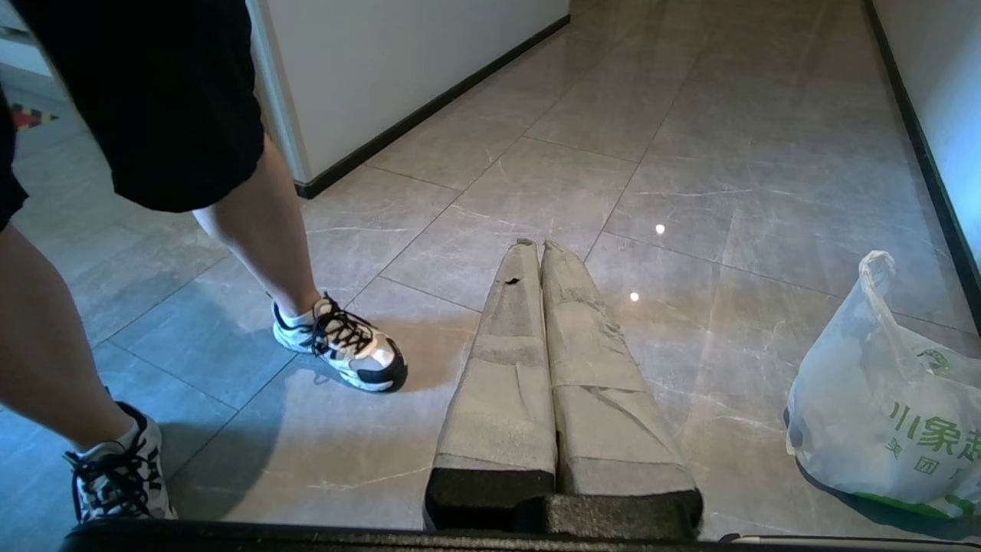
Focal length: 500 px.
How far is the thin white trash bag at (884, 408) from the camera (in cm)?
72.5
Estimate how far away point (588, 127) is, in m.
1.783
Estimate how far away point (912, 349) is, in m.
0.721
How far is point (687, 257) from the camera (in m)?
1.225
